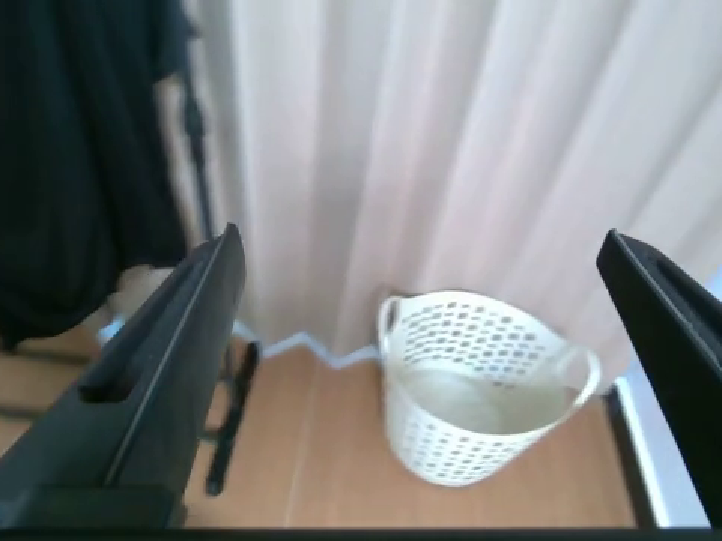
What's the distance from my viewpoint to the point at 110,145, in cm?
71.9
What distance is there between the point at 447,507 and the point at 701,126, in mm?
946
